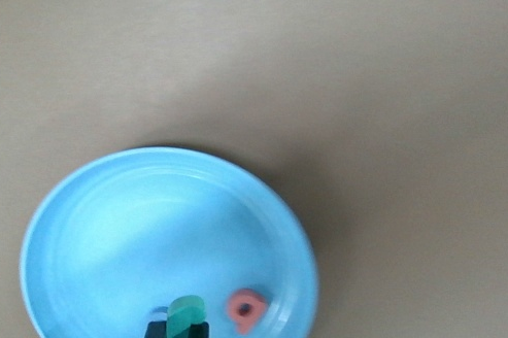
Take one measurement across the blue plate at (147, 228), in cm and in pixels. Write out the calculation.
Physical size ~ 19.2 cm
Opposite edges: (21, 263), (314, 267)
Apparent size = sqrt((314 - 21)**2 + (267 - 263)**2) = 293 px
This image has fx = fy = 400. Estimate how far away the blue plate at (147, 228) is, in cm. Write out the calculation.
Distance = focal length * physical size / apparent size = 400 * 19.2 / 293 = 26.2 cm
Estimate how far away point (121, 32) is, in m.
0.24
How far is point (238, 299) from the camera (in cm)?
27.8
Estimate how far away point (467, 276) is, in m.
0.28
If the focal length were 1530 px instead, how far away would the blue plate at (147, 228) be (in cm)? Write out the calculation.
Distance = focal length * physical size / apparent size = 1530 * 19.2 / 293 = 100.3 cm
